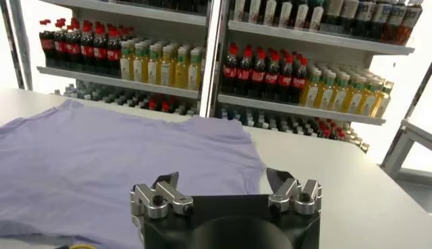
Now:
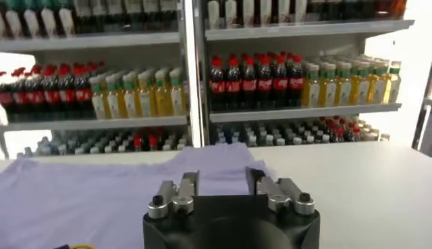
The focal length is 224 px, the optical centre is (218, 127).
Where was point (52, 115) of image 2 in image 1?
[83, 67]
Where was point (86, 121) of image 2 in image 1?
[112, 78]
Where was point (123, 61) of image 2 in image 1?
[150, 31]
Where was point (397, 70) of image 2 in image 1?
[389, 89]
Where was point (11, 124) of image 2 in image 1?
[48, 67]
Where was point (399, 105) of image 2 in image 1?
[384, 121]
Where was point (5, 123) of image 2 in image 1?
[44, 66]
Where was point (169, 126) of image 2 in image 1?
[181, 97]
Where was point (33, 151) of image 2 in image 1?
[61, 94]
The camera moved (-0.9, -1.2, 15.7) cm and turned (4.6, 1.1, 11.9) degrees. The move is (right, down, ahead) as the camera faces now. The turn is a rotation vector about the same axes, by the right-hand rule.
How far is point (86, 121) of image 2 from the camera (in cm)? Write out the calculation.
Same point in image 1: (112, 78)
Lens distortion: small
Corrected for the turn = (112, 78) rotated by (-4.6, -1.1, -11.9) degrees = (102, 119)
Parallax in x = 102 - 86 = 16 px
Pixels from centre = 102 - 218 = -116 px
Depth = (focal length * move right - pixels from centre * move ahead) / parallax = (224 * (-0.9) - (-116) * 15.7) / 16 = (-201.6 - (-1821.2)) / 16 = 1619.6 / 16 = 101.2 cm
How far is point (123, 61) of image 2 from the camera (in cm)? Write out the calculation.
Same point in image 1: (150, 31)
Lens distortion: small
Corrected for the turn = (150, 31) rotated by (-4.6, -1.1, -11.9) degrees = (131, 67)
Parallax in x = 131 - 123 = 8 px, too small to triangulate
Estimated depth ≈ 128.9 cm
